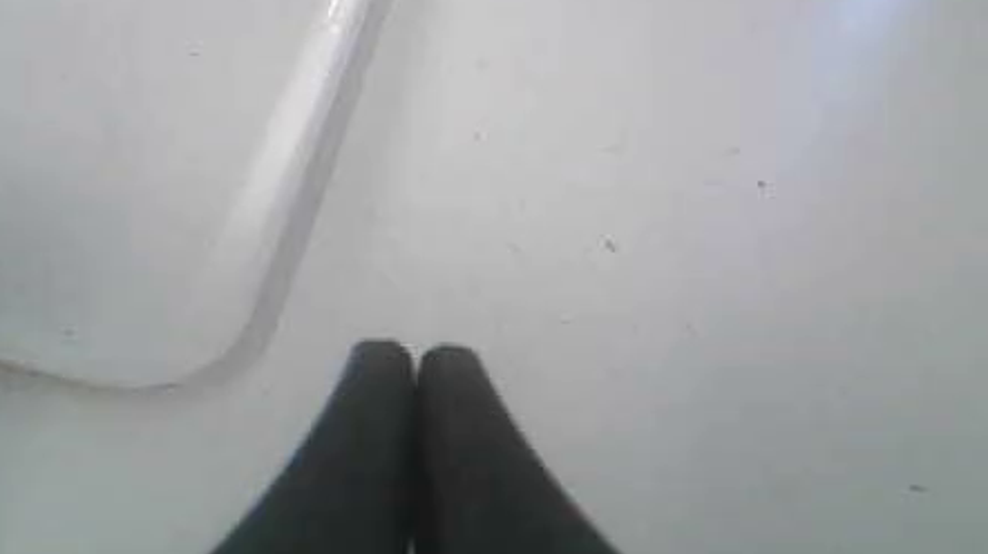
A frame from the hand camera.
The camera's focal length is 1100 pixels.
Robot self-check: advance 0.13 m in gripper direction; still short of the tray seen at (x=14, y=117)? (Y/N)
Y

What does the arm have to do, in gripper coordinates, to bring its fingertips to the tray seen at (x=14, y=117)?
Move the gripper 0.131 m left, 0.052 m down and 0.250 m forward.

